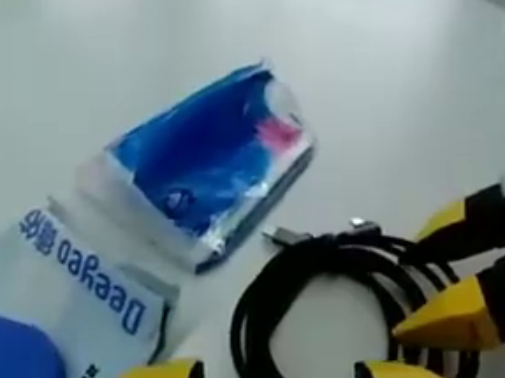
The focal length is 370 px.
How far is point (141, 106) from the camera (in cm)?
26.5
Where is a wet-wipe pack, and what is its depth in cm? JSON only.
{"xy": [99, 308], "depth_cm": 14.3}
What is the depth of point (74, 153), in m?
0.22
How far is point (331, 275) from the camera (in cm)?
19.0
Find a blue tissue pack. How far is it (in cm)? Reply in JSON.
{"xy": [190, 180], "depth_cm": 19.2}
